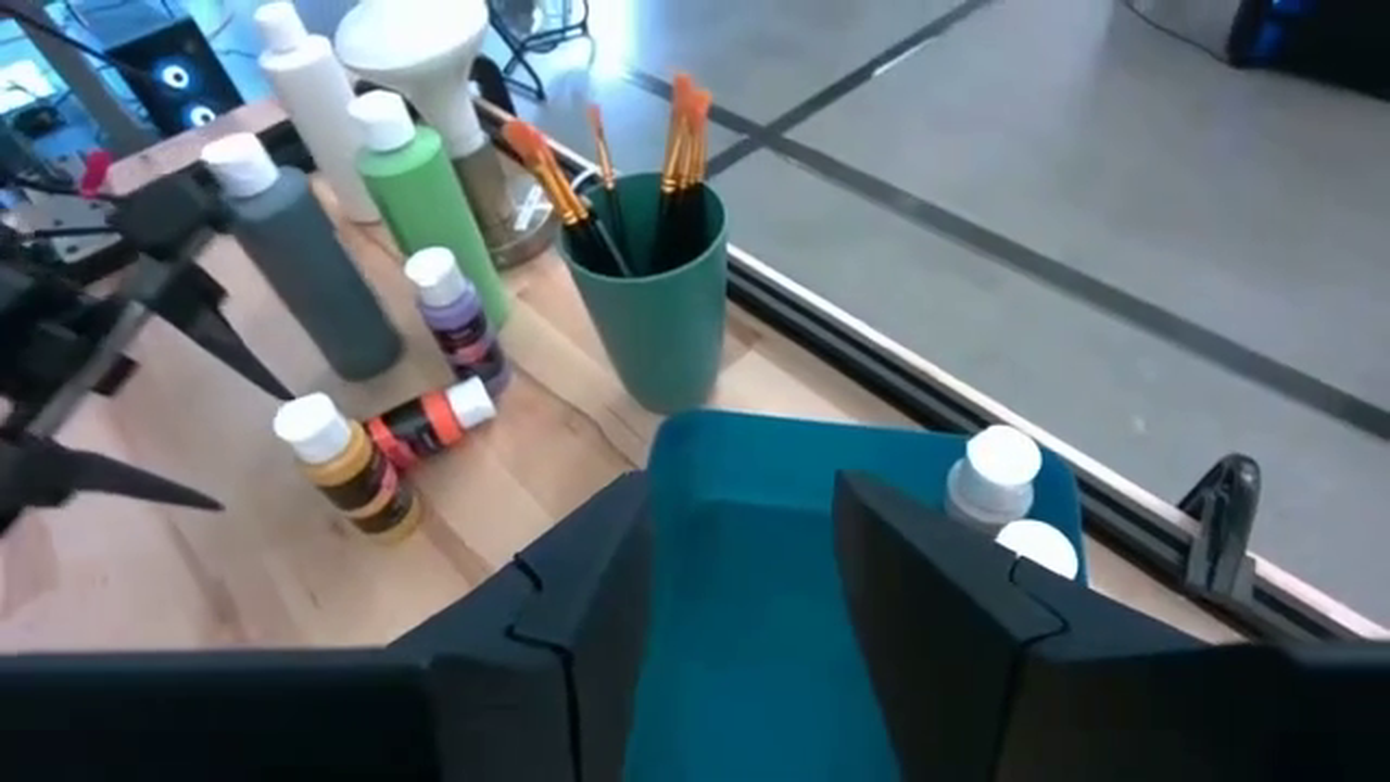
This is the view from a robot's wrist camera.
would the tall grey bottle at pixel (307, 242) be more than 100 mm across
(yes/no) no
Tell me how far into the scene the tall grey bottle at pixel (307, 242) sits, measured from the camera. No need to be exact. about 393 mm
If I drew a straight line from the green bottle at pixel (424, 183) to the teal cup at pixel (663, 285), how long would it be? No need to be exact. about 164 mm
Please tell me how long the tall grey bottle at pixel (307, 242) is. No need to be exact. about 163 mm
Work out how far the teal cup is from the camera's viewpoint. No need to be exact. about 327 mm
